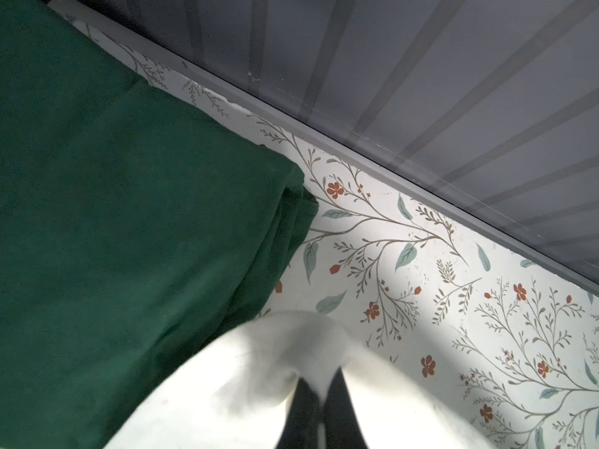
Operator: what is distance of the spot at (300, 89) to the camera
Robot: 0.242 m.
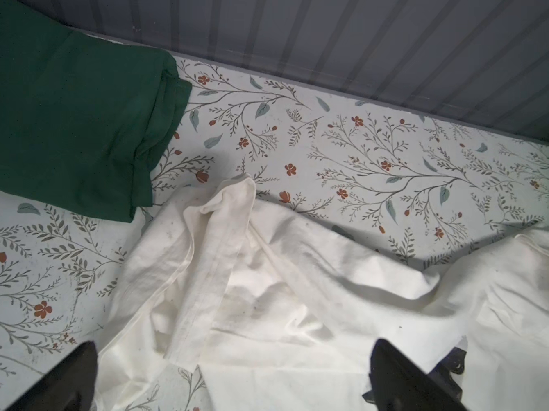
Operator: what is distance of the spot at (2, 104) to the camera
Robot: 0.237 m.
